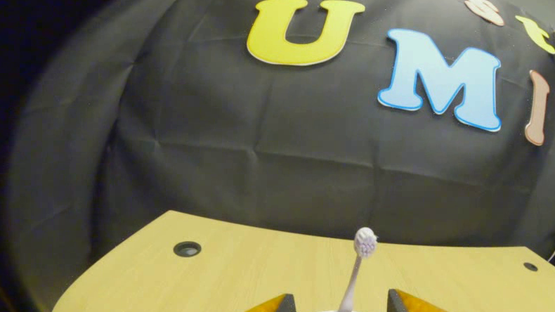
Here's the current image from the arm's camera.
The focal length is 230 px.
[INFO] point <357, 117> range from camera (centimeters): 56.0
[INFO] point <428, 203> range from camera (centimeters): 51.9
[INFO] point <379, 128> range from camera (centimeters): 54.9
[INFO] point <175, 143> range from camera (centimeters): 65.6
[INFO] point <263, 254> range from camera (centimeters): 42.4
